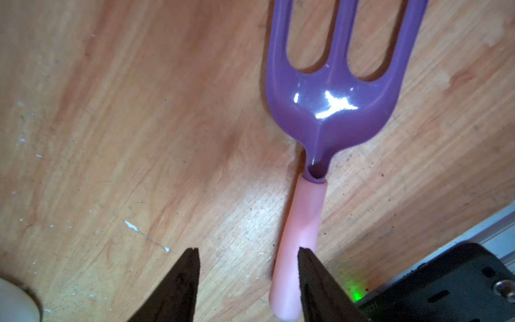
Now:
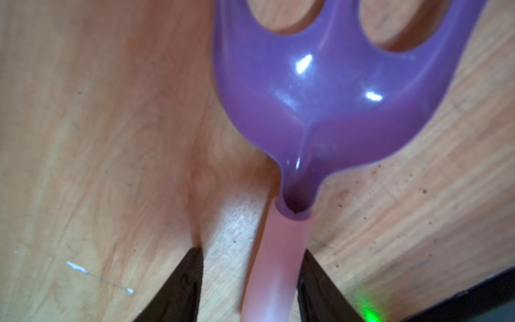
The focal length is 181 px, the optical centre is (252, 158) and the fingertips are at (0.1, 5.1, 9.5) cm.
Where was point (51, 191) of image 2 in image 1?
[130, 163]
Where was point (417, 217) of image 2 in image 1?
[379, 195]
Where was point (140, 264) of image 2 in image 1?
[179, 225]
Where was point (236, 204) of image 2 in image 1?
[254, 179]
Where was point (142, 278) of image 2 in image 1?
[178, 237]
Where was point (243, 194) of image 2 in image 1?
[259, 171]
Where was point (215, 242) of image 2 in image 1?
[237, 208]
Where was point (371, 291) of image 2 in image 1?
[351, 257]
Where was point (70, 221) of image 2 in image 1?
[136, 187]
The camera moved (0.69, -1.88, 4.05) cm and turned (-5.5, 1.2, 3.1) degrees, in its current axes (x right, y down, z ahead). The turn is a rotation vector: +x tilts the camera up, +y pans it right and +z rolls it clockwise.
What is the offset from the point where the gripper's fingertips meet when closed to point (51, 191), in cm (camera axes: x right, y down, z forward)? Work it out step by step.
Same point in image 1: (130, 163)
Lens distortion: small
With the camera's turn undone = (130, 163) rotated by (5.5, -1.2, -3.1) degrees = (124, 152)
Shift in x = 124 - 51 = 73 px
Pixels from centre = 124 - 252 = -128 px
Depth = (focal length * move right - pixels from centre * move ahead) / shift = (181 * 0.69 - (-128) * 4.05) / 73 = (124.89 - (-518.4)) / 73 = 643.29 / 73 = 8.8 cm
Right of the camera = (x - centre x) * depth / focal length = (51 - 252) * 8.8 / 181 = -9.8 cm
Down from the camera = (y - centre y) * depth / focal length = (191 - 158) * 8.8 / 181 = 1.6 cm
Offset = (right, down, depth) - fingertips = (-9.8, 1.6, 8.8) - (0.1, 5.1, 9.5) = (-9.9, -3.5, -0.7) cm
Between the fingers? no
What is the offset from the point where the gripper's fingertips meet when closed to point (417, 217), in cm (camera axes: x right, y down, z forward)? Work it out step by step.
Same point in image 1: (379, 195)
Lens distortion: small
With the camera's turn undone = (379, 195) rotated by (5.5, -1.2, -3.1) degrees = (373, 170)
Shift in y = 170 - 217 = -47 px
Pixels from centre = 170 - 158 = 12 px
Depth = (focal length * move down - pixels from centre * move ahead) / shift = (181 * (-1.88) - 12 * 4.05) / (-47) = (-340.28 - 48.6) / (-47) = -388.88 / (-47) = 8.3 cm
Right of the camera = (x - centre x) * depth / focal length = (417 - 252) * 8.3 / 181 = 7.6 cm
Down from the camera = (y - centre y) * depth / focal length = (217 - 158) * 8.3 / 181 = 2.7 cm
Offset = (right, down, depth) - fingertips = (7.6, 2.7, 8.3) - (0.1, 5.1, 9.5) = (7.5, -2.4, -1.2) cm
Between the fingers? no
